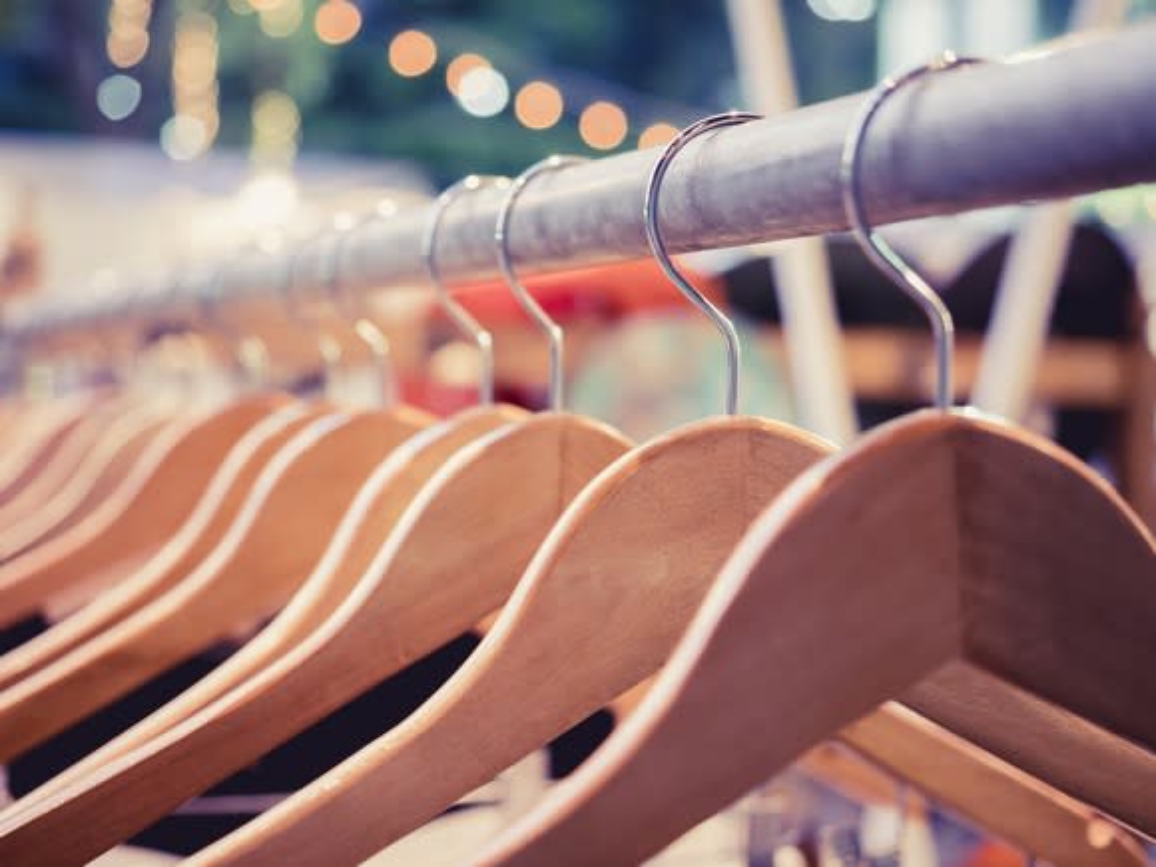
Give me the range from the camera to the wooden hanger seen at (315, 586). Round it.
The depth is 57 centimetres.
Check: the hanger hook seen at (879, 244) nearer than 100 centimetres to camera?
Yes
Please compare the spot at (337, 680) and the spot at (842, 164) and say which is nearer to the camera.
The closer one is the spot at (842, 164).
How do the spot at (993, 86) and the spot at (547, 712) compare, which is closer to the camera?
The spot at (993, 86).
